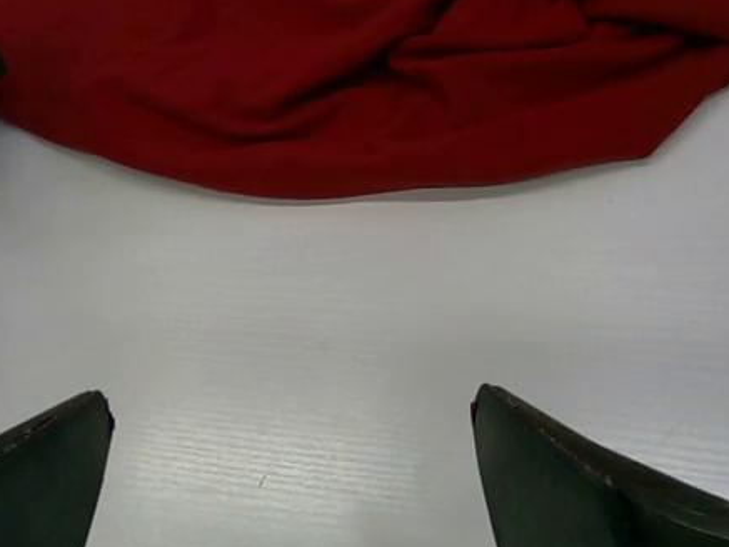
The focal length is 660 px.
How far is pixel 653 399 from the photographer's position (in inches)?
10.19

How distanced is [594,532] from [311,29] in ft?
1.019

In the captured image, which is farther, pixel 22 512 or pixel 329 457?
pixel 329 457

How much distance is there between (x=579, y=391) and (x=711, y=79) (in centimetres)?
14.7

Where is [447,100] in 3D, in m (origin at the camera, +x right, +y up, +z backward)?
(0.037, 0.078, -0.310)

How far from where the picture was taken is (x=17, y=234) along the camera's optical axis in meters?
0.357

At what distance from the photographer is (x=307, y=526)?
0.265 m

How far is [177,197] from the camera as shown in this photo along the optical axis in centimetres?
34.3

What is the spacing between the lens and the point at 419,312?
29.2 centimetres

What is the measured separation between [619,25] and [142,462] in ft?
0.960

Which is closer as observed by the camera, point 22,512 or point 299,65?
point 22,512

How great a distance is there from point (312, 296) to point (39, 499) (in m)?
0.204

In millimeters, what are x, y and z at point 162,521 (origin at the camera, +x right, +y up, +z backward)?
(-89, -109, -278)

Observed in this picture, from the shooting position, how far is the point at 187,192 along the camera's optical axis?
34.3cm

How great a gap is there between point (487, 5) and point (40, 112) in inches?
10.01

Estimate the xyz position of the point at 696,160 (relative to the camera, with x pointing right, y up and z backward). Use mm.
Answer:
(140, 47, -293)

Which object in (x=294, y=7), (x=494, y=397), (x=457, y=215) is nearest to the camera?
(x=494, y=397)

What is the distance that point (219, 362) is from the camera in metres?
0.302

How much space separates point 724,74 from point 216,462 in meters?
0.276

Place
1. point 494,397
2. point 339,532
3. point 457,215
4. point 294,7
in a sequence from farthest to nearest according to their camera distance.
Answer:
point 294,7
point 457,215
point 339,532
point 494,397

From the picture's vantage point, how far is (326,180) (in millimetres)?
319

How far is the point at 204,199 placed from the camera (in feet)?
1.113
